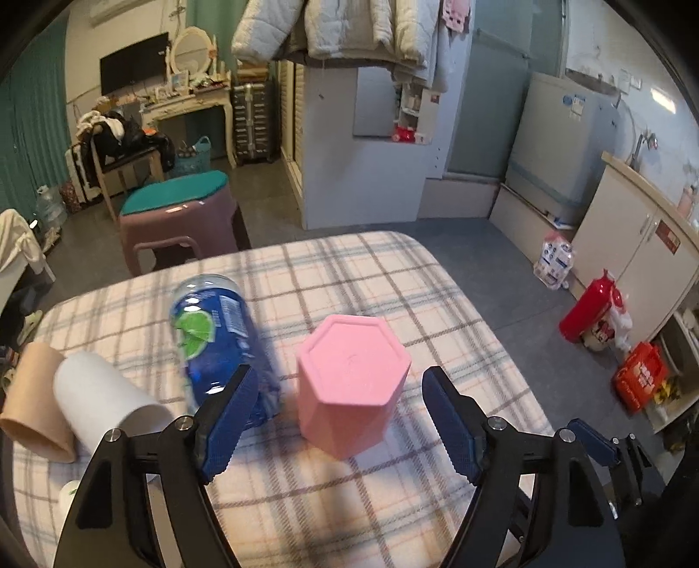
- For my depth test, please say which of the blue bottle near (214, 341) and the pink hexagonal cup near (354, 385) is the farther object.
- It would be the blue bottle.
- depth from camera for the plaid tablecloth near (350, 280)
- Roughly 29.2cm.
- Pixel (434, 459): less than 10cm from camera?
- No.
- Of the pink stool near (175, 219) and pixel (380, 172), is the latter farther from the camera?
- Yes.
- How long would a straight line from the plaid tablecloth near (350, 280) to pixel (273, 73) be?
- That's roughly 224.0cm.
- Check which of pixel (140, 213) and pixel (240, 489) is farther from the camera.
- Farther: pixel (140, 213)
